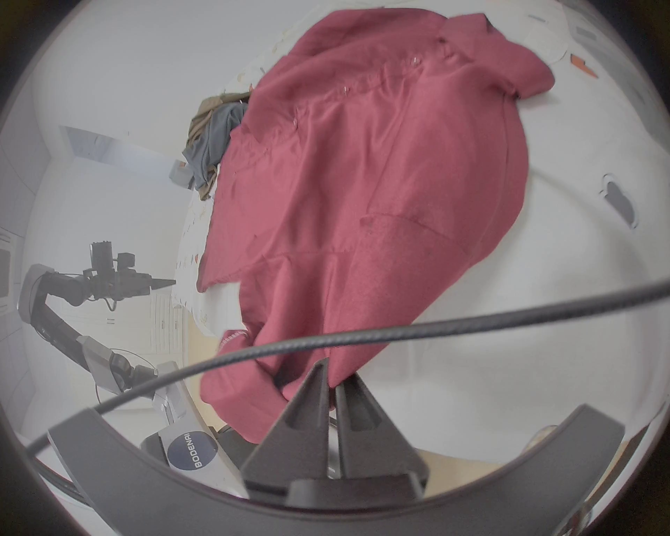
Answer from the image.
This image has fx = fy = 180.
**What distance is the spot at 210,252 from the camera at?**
340 millimeters

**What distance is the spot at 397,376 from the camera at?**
110 millimeters

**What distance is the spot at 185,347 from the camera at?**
1836 millimeters

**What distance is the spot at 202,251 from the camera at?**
445 millimeters

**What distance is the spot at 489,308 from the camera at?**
82 millimeters

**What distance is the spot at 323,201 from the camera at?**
155 millimeters

